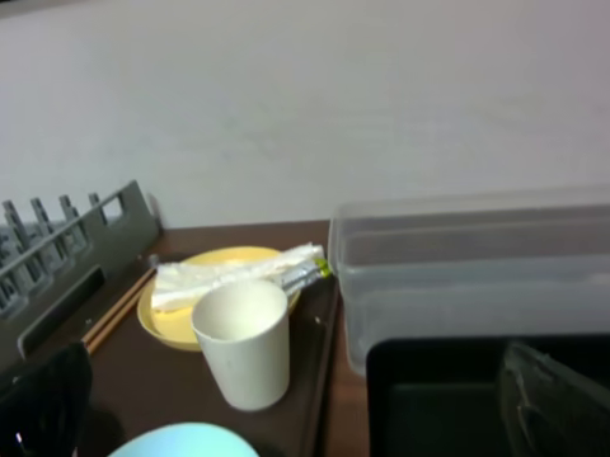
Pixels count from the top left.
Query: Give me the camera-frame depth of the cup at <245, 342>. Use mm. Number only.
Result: 281
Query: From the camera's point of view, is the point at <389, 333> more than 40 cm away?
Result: no
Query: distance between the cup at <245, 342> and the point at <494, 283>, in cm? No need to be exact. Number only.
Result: 18
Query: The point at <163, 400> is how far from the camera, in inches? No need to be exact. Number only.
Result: 14
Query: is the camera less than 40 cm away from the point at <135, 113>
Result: no
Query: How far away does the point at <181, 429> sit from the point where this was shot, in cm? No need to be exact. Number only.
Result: 26
